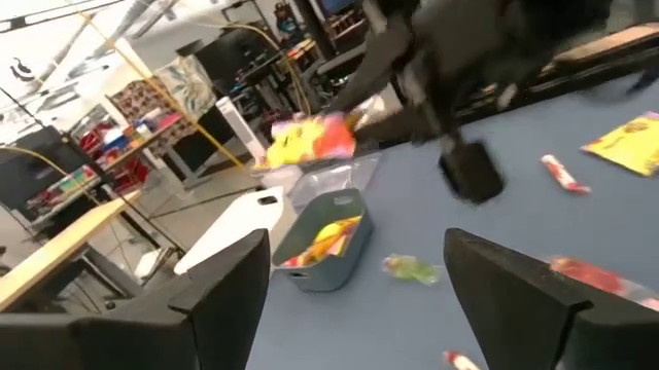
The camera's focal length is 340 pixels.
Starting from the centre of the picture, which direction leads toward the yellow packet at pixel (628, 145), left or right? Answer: Right.
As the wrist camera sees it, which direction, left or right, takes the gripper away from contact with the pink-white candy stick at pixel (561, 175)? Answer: Left.
